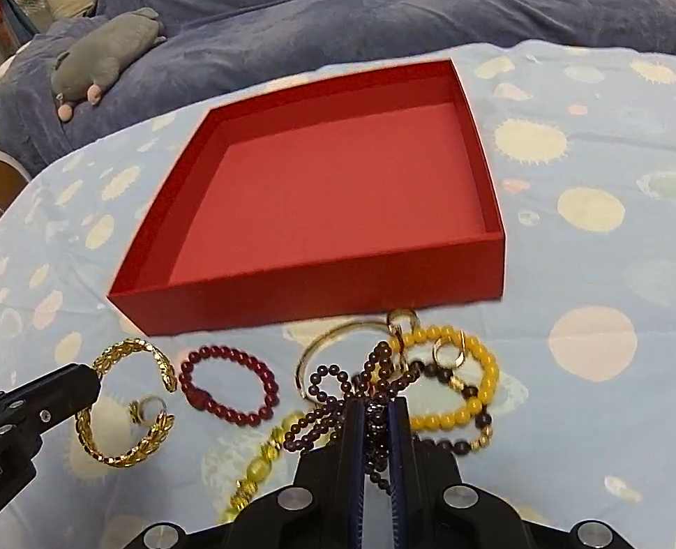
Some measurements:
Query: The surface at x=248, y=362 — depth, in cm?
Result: About 24.6 centimetres.
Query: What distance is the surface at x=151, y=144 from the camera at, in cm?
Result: About 52.7 centimetres.
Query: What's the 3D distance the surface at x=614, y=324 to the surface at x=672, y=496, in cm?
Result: About 9.8 centimetres.
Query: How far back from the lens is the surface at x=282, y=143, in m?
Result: About 0.408 metres.
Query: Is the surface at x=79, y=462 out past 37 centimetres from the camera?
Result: No.
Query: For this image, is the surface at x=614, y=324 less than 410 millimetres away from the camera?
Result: Yes.
